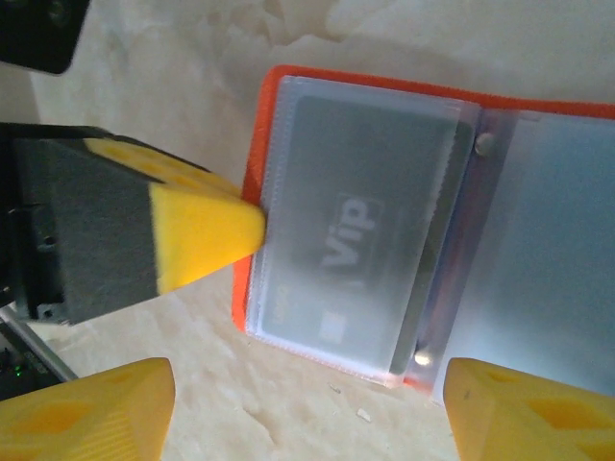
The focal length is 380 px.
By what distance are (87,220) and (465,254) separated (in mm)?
113

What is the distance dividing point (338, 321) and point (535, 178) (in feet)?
0.24

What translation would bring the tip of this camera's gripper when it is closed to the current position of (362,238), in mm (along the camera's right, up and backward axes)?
(17, 34, -27)

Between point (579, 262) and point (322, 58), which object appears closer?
point (579, 262)

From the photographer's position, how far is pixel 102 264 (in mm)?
114

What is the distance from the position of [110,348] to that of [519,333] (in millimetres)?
274

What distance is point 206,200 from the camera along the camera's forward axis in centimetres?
11.5

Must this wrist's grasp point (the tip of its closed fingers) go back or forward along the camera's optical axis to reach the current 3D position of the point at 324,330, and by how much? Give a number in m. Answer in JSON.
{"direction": "forward", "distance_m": 0.037}

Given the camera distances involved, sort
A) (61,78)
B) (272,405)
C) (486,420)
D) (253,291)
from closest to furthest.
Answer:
(486,420) < (253,291) < (272,405) < (61,78)

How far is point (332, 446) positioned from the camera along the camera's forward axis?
168mm

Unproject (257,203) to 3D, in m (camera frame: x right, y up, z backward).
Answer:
(-0.017, 0.011, -0.130)

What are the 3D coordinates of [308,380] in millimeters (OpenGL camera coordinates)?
(1, -66, -171)

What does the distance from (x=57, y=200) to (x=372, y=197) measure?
93mm

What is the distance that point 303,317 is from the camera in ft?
0.43

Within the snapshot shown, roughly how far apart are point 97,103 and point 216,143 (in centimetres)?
12.1

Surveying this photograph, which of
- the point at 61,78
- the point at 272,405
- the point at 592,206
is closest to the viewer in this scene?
the point at 592,206

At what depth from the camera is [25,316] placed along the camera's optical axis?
0.12 m

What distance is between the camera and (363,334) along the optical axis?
0.13m

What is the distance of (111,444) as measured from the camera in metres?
0.07

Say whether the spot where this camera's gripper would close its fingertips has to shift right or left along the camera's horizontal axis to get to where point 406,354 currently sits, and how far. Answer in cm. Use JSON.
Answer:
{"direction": "right", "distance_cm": 3.3}

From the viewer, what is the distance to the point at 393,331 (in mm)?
125

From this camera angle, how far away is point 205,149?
0.19m

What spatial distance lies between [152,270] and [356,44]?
0.353 feet

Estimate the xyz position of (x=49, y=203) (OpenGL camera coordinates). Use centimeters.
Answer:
(-7.8, 1.0, -11.3)

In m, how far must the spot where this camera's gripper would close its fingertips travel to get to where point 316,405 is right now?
0.09

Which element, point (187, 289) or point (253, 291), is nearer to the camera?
point (253, 291)

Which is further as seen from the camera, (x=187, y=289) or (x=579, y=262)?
(x=187, y=289)
